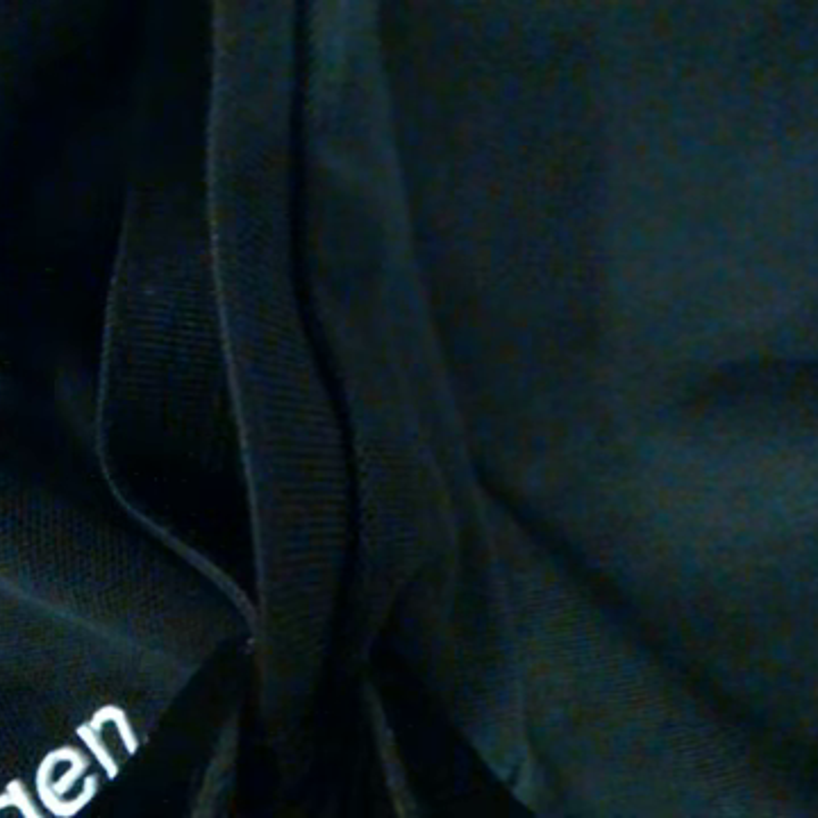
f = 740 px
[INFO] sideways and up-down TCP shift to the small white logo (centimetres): left: 3.8; down: 3.5
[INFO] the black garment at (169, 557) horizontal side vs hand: left
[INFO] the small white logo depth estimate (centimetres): 11.9
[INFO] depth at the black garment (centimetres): 12.2
